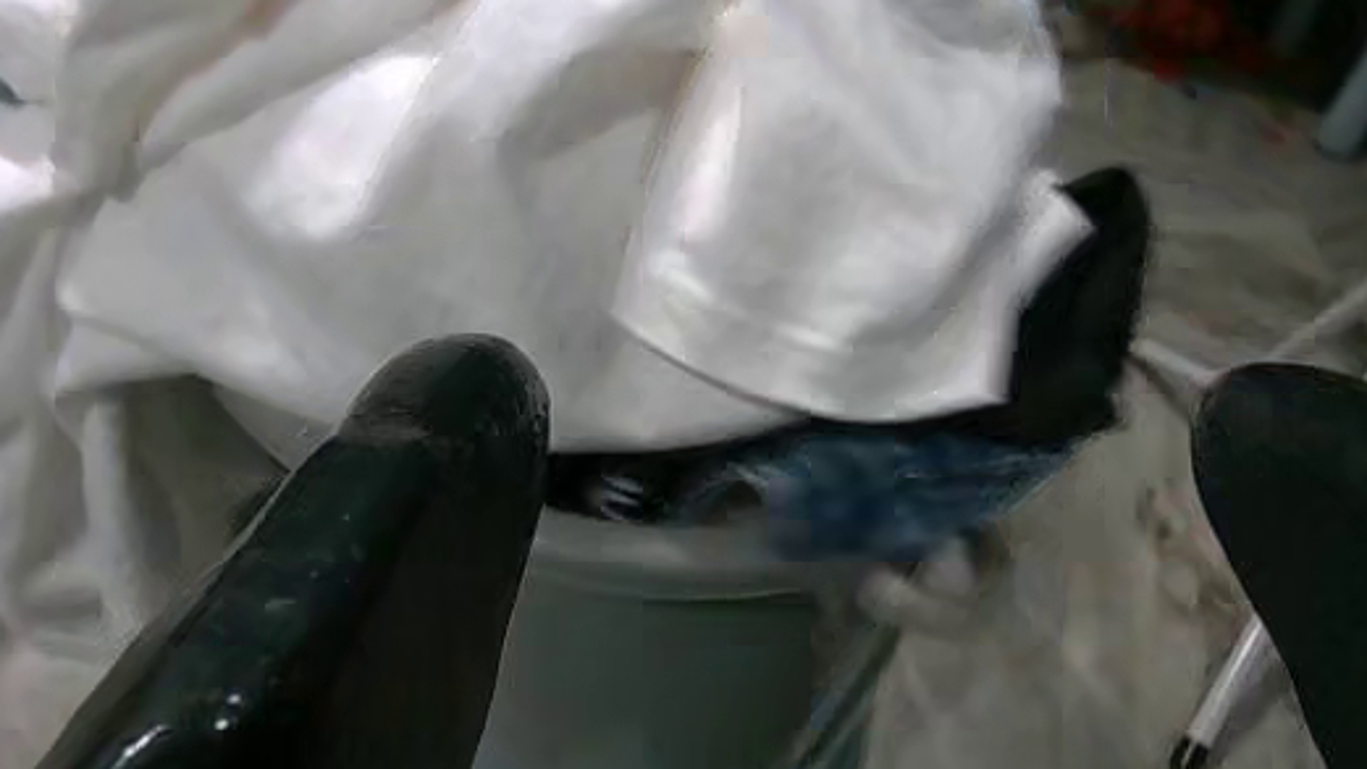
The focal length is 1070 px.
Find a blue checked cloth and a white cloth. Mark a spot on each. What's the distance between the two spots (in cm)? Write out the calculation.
Blue checked cloth: at (882, 497), depth ≈ 28.0 cm
White cloth: at (434, 61), depth ≈ 26.7 cm
Offset across the image ≈ 15.9 cm
Depth offset = 28.0 - 26.7 = 1.3 cm
Distance = √(offset across the image² + depth offset²) = √(15.9² + 1.3²) = 16.0 cm
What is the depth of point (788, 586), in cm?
31.1
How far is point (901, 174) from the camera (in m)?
0.282
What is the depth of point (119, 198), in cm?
28.6
